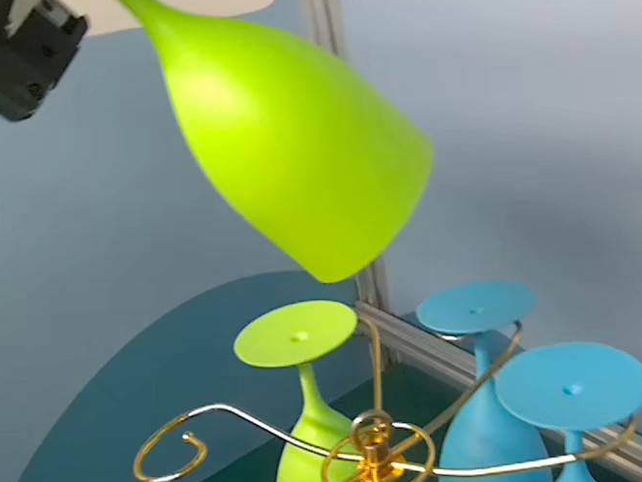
1. Along the viewing direction, how far away is point x=69, y=148?
Its depth is about 803 mm.
2. Which one is deeper in the image, point x=342, y=90 or point x=584, y=285?
Point x=584, y=285 is deeper.
3. Looking at this photo, what's the depth of point x=165, y=344?
Around 893 mm.
4. I want to know how far point x=595, y=187 is from the camera.
About 603 mm from the camera.
5. What depth would a depth sensor at the camera report for point x=276, y=2?
Looks like 885 mm.
6. Estimate how far from the lens point x=303, y=89 is.
263 mm or so.
